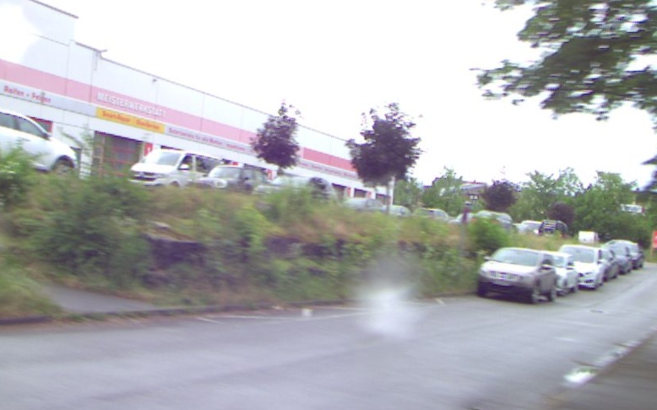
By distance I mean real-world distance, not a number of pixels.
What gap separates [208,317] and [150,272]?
4.09 feet

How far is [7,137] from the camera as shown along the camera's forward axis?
18.9 metres

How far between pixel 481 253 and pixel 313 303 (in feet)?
46.3

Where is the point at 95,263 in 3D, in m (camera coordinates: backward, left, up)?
(-13.25, 3.82, -0.92)

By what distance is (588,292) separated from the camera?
34.8 metres

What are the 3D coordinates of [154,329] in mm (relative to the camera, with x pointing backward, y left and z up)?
(-10468, 2241, -1533)

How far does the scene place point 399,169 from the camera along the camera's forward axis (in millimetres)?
30646

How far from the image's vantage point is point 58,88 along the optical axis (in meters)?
37.5

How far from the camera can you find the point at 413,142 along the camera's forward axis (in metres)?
31.1

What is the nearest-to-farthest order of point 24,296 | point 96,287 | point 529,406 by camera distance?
point 529,406, point 24,296, point 96,287

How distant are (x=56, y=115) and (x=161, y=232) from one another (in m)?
25.4

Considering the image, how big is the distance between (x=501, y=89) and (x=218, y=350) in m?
6.73

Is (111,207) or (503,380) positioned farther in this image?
(111,207)

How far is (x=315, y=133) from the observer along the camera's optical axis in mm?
62111

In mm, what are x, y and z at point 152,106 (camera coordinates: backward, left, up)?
(-44011, 9454, 5077)

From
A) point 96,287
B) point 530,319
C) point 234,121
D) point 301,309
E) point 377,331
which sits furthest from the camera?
point 234,121

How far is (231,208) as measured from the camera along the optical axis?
54.9 ft

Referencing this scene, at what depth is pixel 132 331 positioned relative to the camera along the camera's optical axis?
10.2 meters

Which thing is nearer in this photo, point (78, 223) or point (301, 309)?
point (78, 223)

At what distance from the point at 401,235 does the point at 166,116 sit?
2385 centimetres

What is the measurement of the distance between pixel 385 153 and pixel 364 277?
37.7ft

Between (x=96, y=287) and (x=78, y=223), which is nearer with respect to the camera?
(x=96, y=287)

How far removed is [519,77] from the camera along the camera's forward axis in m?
13.4
